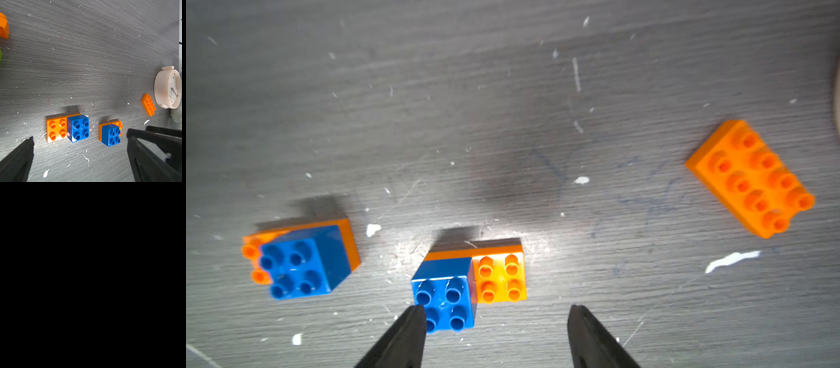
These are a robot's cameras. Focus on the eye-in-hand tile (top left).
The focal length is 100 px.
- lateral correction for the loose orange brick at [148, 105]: right
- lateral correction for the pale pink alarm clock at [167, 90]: right
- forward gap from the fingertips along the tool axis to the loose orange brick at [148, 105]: 18.7 centimeters
